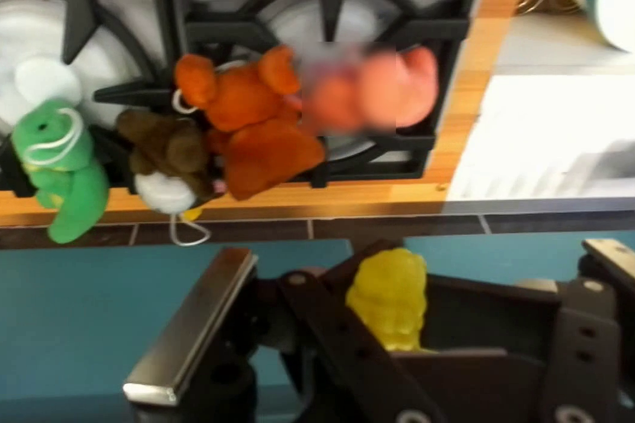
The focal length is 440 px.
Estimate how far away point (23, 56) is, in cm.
21.7
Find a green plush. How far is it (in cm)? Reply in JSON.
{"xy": [51, 140], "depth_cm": 22.3}
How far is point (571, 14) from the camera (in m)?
0.308
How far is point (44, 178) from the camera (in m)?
0.244
